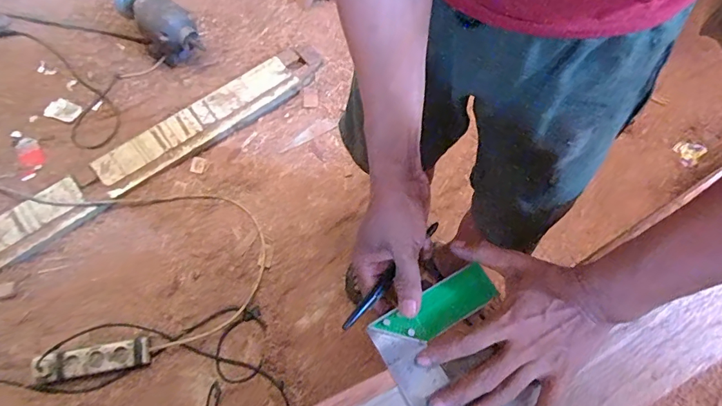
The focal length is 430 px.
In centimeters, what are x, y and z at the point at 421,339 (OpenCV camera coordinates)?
(5.4, 12.1, 38.6)

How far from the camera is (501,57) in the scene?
46.4cm

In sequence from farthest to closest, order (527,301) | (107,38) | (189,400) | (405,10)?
(107,38)
(189,400)
(527,301)
(405,10)

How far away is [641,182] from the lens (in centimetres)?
142.0

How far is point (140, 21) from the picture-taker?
56.96 inches

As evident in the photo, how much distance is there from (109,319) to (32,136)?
72.1 cm

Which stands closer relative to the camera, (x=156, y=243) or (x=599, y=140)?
(x=599, y=140)

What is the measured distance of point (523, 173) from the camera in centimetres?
55.7

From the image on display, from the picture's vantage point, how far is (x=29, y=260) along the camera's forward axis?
119.6 cm

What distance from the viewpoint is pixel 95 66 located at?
1.522 metres

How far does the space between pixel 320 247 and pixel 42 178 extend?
0.887 metres

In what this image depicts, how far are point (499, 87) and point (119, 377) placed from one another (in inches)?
43.68

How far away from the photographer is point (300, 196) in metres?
1.286

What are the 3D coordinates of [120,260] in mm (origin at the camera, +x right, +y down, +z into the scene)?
(-668, 158, 1206)

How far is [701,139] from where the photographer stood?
1413 millimetres

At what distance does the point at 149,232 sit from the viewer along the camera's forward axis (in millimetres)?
1233

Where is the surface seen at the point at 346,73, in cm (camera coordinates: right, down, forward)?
(-4.9, -44.0, 147.4)

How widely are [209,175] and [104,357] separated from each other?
21.45 inches

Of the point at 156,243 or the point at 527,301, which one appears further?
the point at 156,243

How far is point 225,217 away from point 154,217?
20.6 centimetres

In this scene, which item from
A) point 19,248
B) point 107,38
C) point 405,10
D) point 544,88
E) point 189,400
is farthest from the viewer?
point 107,38

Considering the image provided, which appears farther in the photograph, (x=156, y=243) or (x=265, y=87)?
(x=265, y=87)

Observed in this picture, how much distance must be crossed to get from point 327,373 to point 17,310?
832 millimetres
